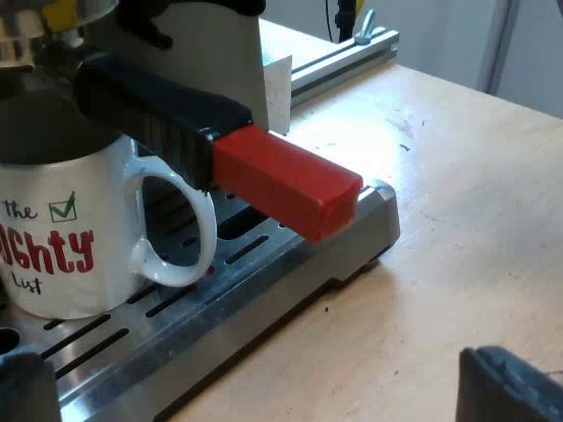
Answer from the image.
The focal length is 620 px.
Imagine looking back at the camera from the far side of the scene. Would the red-ended holder handle be on your left or right compared to the white mug?
Answer:
left
Assuming grippers parked at each side edge of the image and the closer one picks things up, will the right gripper pick up the white mug?
Answer:
no
First claim: the white mug is closer to the camera than the red-ended holder handle. Second claim: the red-ended holder handle is closer to the camera than the white mug. Which should be accepted, the first claim or the second claim?
Answer:
the second claim
With a depth crop keeping only points closer than some threshold, which of the white mug or the red-ended holder handle could be kept while the other is removed?
Answer:
the red-ended holder handle
